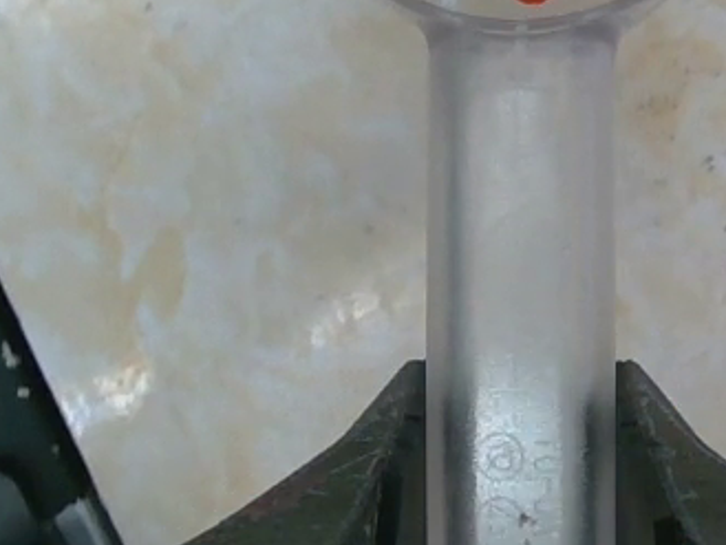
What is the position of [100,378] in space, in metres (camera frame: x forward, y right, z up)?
(0.314, -0.078, -0.032)

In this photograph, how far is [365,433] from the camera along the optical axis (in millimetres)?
114

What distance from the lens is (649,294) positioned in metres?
0.317

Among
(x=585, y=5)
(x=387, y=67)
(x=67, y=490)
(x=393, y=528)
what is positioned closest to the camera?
(x=393, y=528)

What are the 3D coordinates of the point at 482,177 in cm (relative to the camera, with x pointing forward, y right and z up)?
(12.4, 1.6, 1.2)

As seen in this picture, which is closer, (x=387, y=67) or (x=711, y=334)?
(x=387, y=67)

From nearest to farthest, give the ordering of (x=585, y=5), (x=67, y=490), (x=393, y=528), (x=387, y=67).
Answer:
(x=393, y=528)
(x=585, y=5)
(x=387, y=67)
(x=67, y=490)

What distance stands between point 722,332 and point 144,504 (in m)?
0.200

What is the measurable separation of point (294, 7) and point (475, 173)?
7.25 inches

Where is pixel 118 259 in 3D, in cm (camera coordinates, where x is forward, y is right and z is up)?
(30.7, -7.1, 0.4)

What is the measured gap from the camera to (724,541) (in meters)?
0.077

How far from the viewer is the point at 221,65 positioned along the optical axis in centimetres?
29.5

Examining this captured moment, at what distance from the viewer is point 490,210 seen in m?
0.123

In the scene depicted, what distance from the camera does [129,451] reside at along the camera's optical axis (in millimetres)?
320

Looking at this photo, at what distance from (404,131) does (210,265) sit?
0.238 ft

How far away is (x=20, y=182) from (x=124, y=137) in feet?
0.104

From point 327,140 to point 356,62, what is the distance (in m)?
0.025

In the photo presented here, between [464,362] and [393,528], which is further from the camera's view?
[464,362]

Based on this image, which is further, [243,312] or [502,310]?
[243,312]

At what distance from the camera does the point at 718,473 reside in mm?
95

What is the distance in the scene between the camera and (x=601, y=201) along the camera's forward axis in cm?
12.4

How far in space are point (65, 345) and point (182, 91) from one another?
0.085 m

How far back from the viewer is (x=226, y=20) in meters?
0.293
